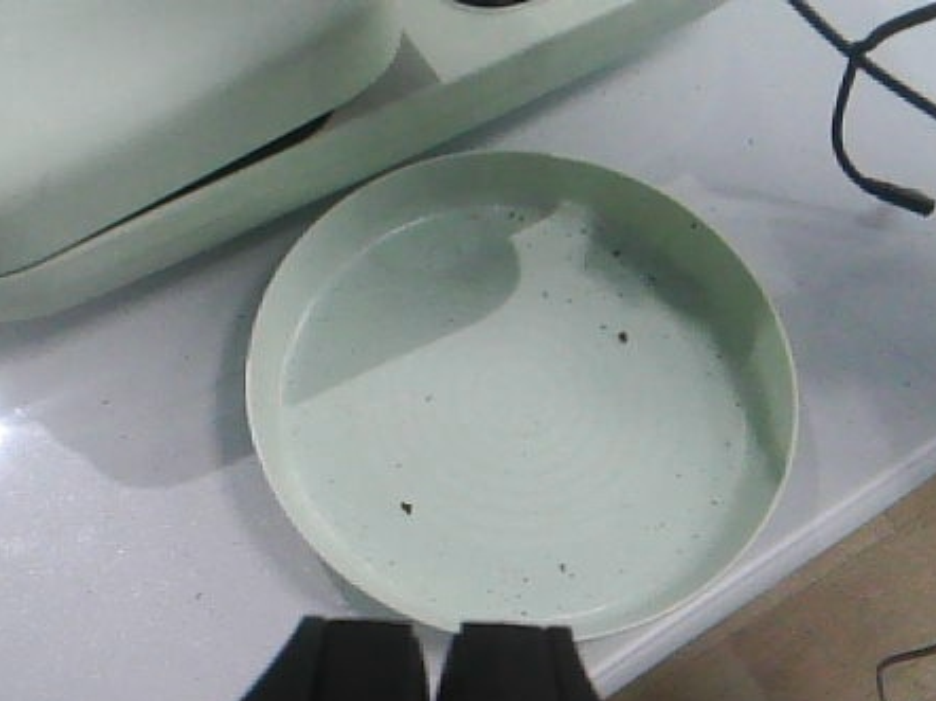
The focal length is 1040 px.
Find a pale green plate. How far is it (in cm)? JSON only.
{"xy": [522, 390], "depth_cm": 37.3}
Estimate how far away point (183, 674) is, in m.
0.329
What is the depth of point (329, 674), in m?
0.102
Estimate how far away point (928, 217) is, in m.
0.415
